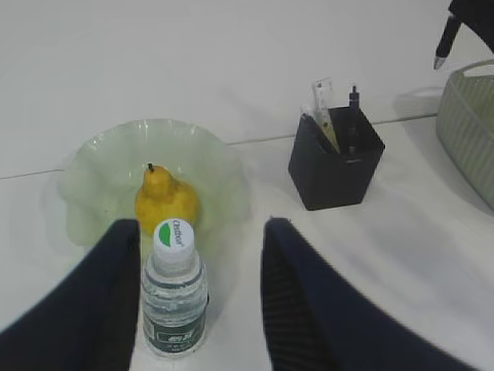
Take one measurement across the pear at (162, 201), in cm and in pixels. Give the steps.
True size ≈ 7.1 cm
Opposite edges: (137, 194), (197, 213)
Size in pixels = √((197 − 137)² + (213 − 194)²) = 63 px
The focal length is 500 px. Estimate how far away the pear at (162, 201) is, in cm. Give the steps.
Distance from the camera = focal length × true size ÷ size in pixels = 500 × 7.1 ÷ 63 = 56.3 cm
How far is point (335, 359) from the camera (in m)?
0.07
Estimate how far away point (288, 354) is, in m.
0.10
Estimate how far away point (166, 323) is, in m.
0.43
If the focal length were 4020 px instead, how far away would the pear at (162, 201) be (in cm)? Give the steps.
Distance from the camera = focal length × true size ÷ size in pixels = 4020 × 7.1 ÷ 63 = 453.0 cm
